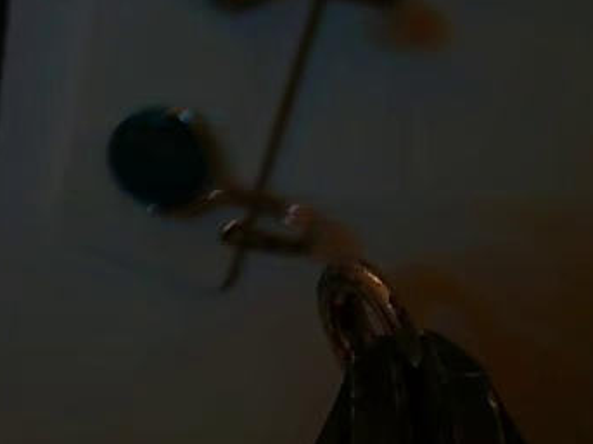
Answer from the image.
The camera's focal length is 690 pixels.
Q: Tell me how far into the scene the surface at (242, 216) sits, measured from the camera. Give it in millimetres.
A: Around 144mm.
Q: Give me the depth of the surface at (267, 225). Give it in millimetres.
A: Depth: 142mm.
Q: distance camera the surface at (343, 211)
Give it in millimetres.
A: Approximately 133mm.
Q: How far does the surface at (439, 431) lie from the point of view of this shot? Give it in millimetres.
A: It's roughly 75mm from the lens.
